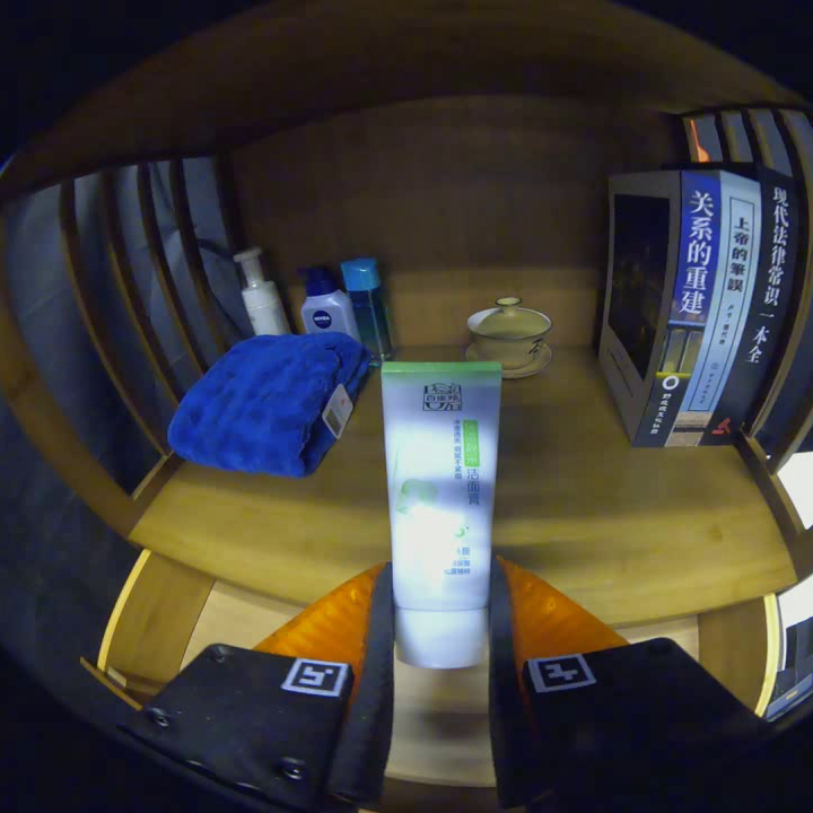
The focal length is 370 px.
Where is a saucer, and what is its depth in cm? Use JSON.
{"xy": [540, 363], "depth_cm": 37.9}
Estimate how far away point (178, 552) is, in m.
0.23
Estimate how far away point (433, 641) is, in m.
0.11
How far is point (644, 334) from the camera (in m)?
0.26
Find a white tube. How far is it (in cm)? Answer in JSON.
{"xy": [445, 393], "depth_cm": 11.6}
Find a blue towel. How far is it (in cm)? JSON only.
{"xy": [248, 427], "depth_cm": 27.8}
